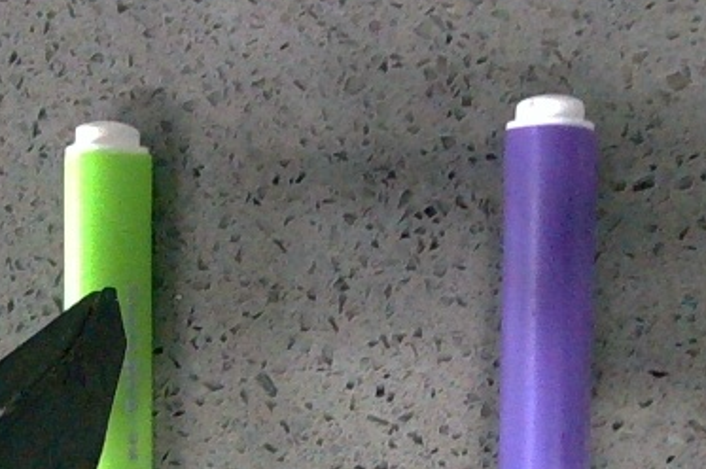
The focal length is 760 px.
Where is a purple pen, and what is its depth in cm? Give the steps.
Location: (547, 138)
Opposite edges: (502, 351), (589, 352)
Apparent size = sqrt((589 - 502)**2 + (352 - 351)**2) = 87 px
Real size ~ 1.4 cm
Distance from the camera = focal length * real size / apparent size = 760 * 1.4 / 87 = 12.2 cm
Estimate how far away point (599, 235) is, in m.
0.135
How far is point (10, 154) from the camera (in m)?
0.146
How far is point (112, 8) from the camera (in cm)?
14.7
